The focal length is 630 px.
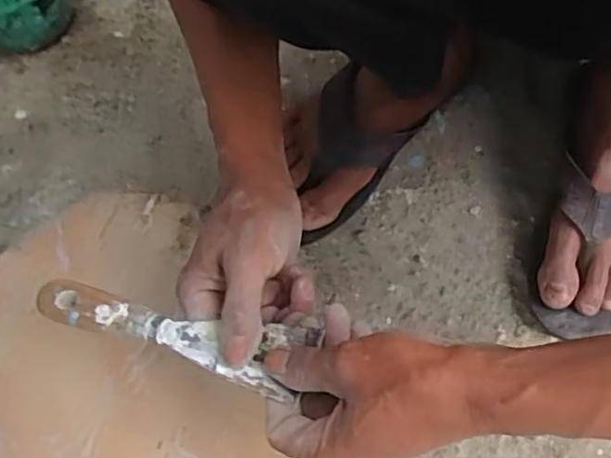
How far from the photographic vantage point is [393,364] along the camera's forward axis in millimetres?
286

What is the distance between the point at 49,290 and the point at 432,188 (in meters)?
0.31

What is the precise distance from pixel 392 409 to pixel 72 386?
1.061 ft

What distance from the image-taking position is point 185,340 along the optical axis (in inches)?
14.81

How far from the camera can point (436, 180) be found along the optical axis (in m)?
0.55

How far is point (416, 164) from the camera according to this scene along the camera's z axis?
1.834 ft

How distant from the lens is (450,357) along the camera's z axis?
10.94 inches

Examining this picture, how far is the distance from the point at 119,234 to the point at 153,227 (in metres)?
0.03

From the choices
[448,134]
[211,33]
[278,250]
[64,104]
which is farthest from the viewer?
[64,104]

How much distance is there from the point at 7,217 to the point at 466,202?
0.40 meters

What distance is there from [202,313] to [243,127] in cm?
11.8

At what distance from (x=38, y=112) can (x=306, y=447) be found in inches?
18.55

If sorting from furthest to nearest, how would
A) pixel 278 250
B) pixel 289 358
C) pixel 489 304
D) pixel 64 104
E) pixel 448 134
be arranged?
pixel 64 104
pixel 448 134
pixel 489 304
pixel 278 250
pixel 289 358

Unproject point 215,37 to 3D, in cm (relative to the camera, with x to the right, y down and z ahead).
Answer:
(-5.5, -12.2, 42.6)

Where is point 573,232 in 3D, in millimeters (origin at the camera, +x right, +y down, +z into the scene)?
(206, 2, 459)

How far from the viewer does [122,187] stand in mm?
592

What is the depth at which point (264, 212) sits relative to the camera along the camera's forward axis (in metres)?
0.38

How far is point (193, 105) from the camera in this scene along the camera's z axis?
2.029 feet

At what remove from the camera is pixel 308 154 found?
572mm

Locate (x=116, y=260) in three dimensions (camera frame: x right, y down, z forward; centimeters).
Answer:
(-15.5, 2.8, 55.5)

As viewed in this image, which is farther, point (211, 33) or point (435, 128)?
point (435, 128)

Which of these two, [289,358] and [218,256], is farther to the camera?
[218,256]

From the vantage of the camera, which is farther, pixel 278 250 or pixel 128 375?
pixel 128 375
